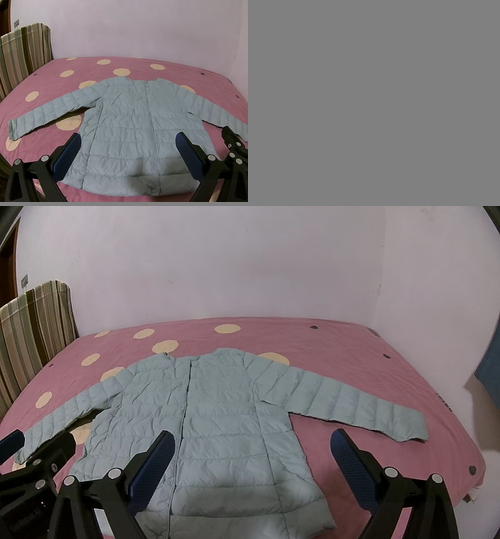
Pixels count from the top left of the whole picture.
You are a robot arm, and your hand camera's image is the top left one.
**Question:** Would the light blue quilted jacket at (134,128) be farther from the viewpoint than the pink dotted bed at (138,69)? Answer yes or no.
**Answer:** No

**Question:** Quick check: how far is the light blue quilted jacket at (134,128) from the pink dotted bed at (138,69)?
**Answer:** 48.3 cm

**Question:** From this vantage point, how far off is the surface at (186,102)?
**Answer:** 44.3 cm

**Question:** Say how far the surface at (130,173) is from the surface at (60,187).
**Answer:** 18.9 cm

